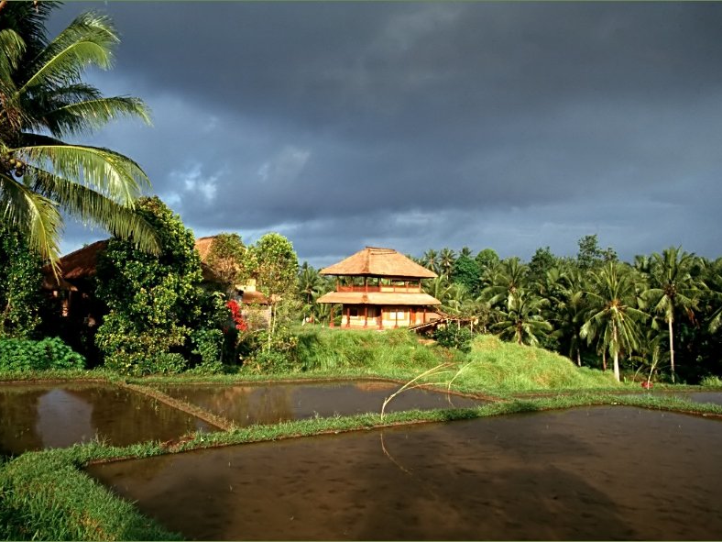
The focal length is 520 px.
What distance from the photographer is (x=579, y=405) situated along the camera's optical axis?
1229 centimetres

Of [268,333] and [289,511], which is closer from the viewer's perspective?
[289,511]

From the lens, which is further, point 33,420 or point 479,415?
point 479,415

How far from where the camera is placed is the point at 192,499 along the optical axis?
5.73 m

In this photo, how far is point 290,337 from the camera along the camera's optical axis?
627 inches

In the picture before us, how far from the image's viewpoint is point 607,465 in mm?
7336

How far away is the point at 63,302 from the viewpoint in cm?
1794

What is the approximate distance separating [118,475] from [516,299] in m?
31.0

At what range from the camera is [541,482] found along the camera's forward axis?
653 centimetres

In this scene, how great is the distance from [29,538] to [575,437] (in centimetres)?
802

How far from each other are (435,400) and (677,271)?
71.5 ft

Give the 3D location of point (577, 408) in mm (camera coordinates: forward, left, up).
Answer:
(12020, -5045, -3200)

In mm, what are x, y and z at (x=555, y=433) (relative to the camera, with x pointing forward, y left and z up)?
(9328, -3518, -2930)

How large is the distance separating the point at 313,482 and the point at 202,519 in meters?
1.53

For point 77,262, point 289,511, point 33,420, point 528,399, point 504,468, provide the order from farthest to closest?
point 77,262, point 528,399, point 33,420, point 504,468, point 289,511

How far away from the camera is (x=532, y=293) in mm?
37318

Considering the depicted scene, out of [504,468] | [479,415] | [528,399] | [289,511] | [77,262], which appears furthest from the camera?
[77,262]

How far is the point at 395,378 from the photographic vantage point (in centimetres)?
1543

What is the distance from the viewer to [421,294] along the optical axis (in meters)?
28.7

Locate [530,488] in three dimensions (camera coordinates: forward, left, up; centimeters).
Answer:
(632, -208, -266)

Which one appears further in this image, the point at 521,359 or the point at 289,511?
the point at 521,359

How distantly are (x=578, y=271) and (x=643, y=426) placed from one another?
26.8 meters

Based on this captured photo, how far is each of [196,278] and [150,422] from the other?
563 cm
